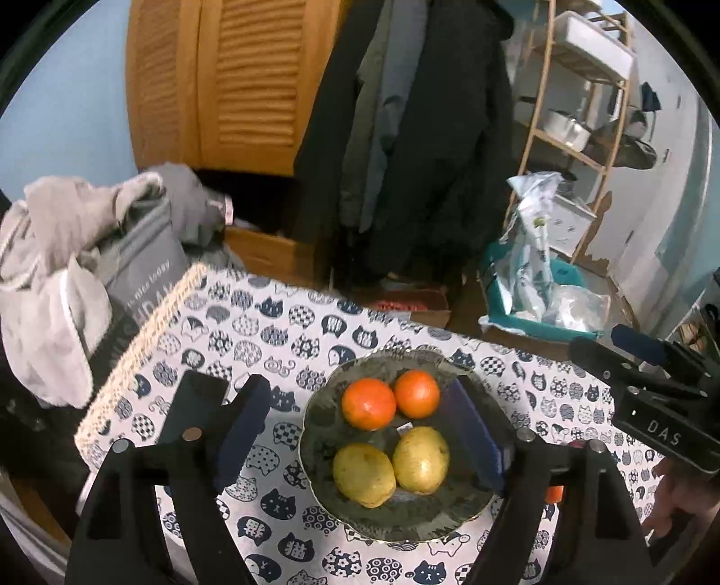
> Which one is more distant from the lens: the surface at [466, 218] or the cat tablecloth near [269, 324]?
I'd go with the surface at [466, 218].
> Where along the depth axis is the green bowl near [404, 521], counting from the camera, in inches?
Estimated at 9.7 inches.
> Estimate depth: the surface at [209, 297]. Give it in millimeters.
Close to 418 millimeters.
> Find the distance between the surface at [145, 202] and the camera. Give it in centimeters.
About 41.7 centimeters from the camera.
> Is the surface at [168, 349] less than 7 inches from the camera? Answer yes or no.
no
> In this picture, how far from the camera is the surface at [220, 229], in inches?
The camera is 31.3 inches from the surface at [220, 229].
